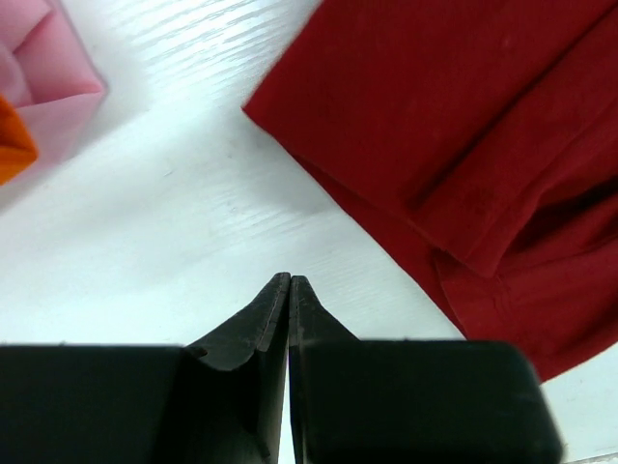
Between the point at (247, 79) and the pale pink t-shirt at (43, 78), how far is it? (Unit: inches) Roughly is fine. 3 inches
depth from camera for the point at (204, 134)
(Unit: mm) It's 157 millimeters away.
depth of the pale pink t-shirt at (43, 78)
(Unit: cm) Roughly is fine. Close to 14 centimeters.
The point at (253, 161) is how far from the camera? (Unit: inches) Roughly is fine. Maybe 6 inches.
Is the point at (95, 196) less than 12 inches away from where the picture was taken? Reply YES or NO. YES
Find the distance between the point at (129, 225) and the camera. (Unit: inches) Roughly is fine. About 7 inches.
